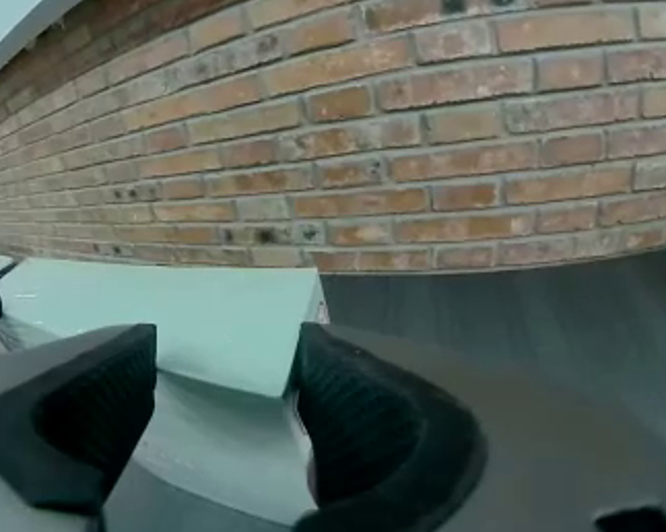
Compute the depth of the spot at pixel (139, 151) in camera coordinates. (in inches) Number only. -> 22.3
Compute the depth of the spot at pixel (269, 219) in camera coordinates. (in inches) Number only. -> 24.1
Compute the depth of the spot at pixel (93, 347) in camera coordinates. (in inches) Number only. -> 2.7
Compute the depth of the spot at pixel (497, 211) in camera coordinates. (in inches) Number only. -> 20.7
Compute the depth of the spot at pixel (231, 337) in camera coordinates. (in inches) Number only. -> 4.2
